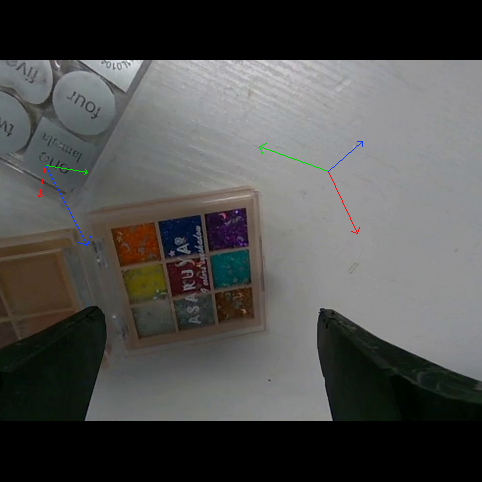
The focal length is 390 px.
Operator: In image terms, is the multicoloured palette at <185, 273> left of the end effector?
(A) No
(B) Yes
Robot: B
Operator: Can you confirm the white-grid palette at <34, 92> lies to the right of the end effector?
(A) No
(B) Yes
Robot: A
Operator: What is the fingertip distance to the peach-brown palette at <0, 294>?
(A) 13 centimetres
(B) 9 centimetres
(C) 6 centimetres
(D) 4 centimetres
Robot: B
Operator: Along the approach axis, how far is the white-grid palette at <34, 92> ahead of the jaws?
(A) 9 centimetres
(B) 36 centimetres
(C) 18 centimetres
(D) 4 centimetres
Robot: D
